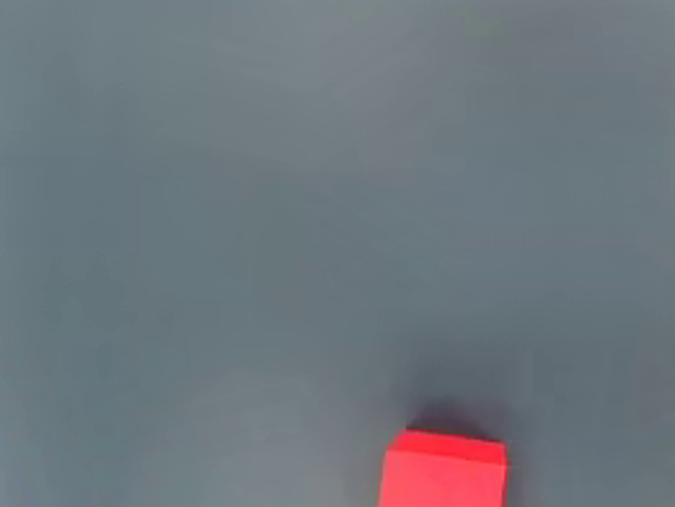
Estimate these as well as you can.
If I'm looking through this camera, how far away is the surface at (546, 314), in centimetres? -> 20.4 cm
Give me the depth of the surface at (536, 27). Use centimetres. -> 21.4 cm
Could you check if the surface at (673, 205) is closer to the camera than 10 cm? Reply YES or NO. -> NO
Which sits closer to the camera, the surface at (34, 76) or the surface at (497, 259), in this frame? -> The surface at (497, 259)
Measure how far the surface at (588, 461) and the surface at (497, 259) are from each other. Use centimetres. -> 7.4 cm
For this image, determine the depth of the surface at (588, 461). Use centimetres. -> 19.6 cm
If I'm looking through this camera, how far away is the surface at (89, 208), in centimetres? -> 24.3 cm
